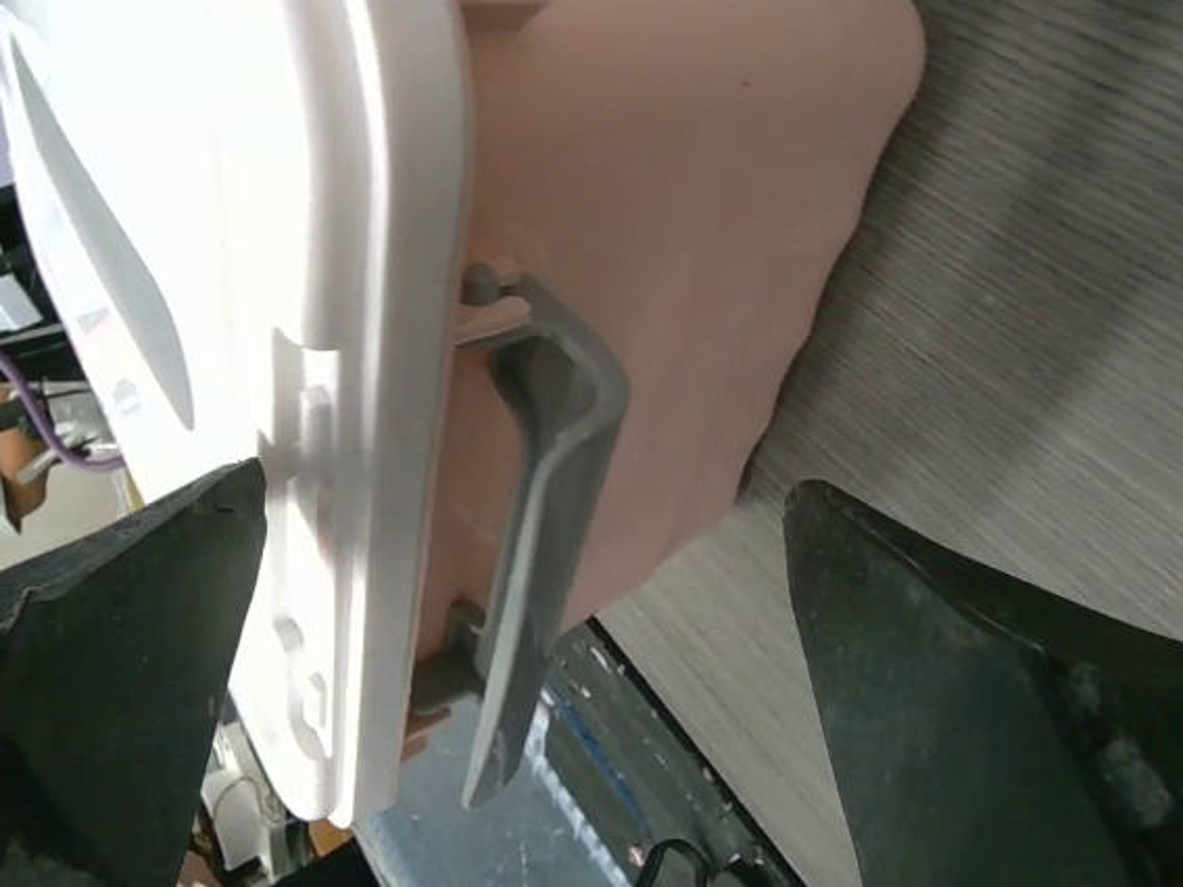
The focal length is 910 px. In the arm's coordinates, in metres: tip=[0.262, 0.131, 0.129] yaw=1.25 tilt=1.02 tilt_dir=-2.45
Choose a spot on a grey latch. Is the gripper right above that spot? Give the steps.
Grey latch: at (556, 366)
Spot straight below the gripper: (520, 490)
Offset right in the image: about 0.004 m
Offset up in the image: about 0.023 m
Image right, in the arm's axes = (cos(yaw), sin(yaw)) = (cos(1.25), sin(1.25)) = (0.315, 0.949)
Image up, in the arm's axes = (-sin(yaw), cos(yaw)) = (-0.949, 0.315)
Move = offset right * image right + offset up * image up = 0.004 * (0.315, 0.949) + 0.023 * (-0.949, 0.315) = (-0.021, 0.011) m
Goal = tip + move = (0.262, 0.131) + (-0.021, 0.011) = (0.241, 0.142) m
Length of the move = sqrt((-0.021)^2 + 0.011^2) = 0.024 m
Lined up (within 0.02 m)? 0.024 >= 0.02, so no
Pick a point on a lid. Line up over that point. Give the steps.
Lid: at (224, 15)
Spot straight below the gripper: (520, 490)
Offset right in the image: about -0.017 m
Offset up in the image: about 0.073 m
Image right, in the arm's axes = (cos(yaw), sin(yaw)) = (cos(1.25), sin(1.25)) = (0.315, 0.949)
Image up, in the arm's axes = (-sin(yaw), cos(yaw)) = (-0.949, 0.315)
Move = offset right * image right + offset up * image up = -0.017 * (0.315, 0.949) + 0.073 * (-0.949, 0.315) = (-0.075, 0.007) m
Goal = tip + move = (0.262, 0.131) + (-0.075, 0.007) = (0.187, 0.138) m
Length of the move = sqrt((-0.075)^2 + 0.007^2) = 0.075 m
Lined up already (within 0.02 m)? 0.075 >= 0.02, so no
